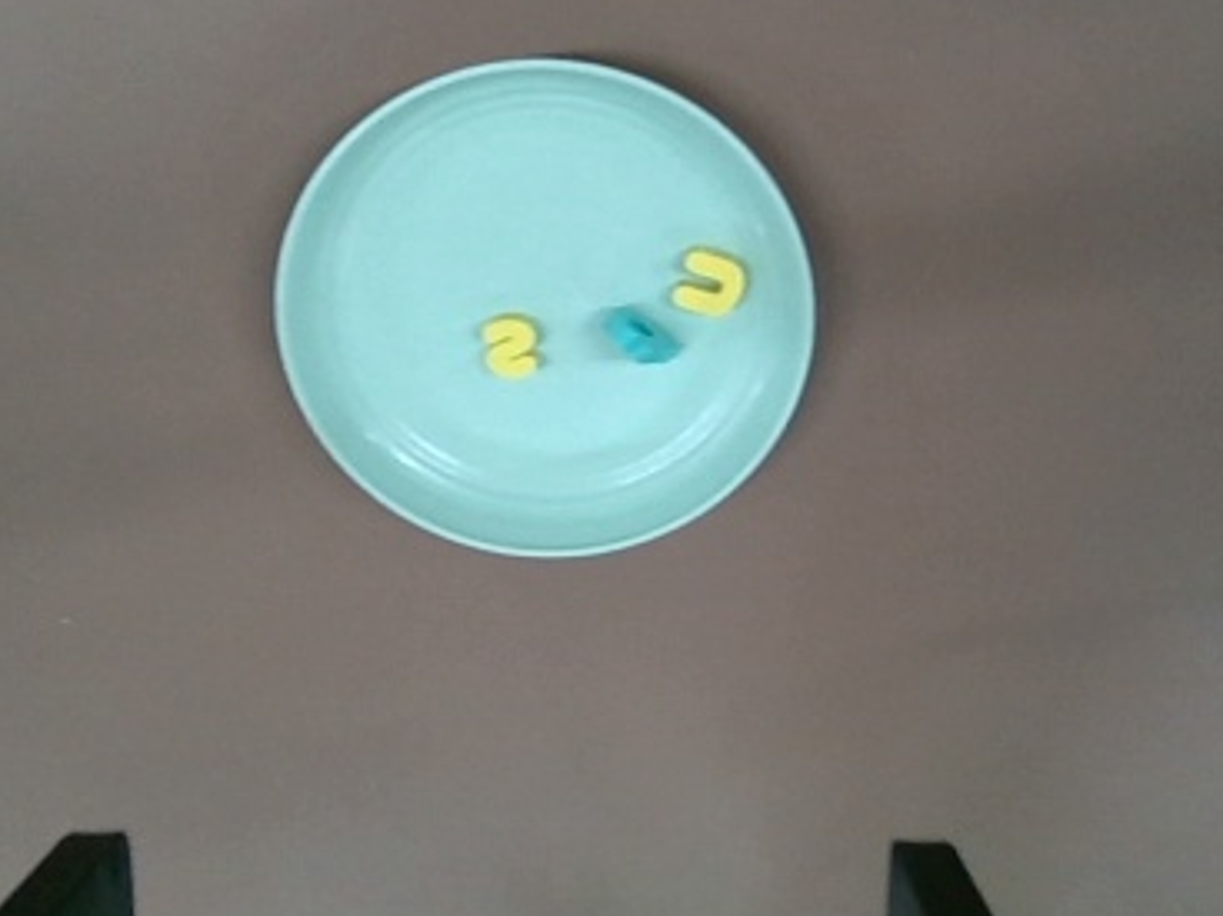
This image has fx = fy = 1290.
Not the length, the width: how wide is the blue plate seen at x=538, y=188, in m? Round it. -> I'd put it at 0.20 meters.
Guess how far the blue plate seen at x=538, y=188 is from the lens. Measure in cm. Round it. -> Roughly 48 centimeters.
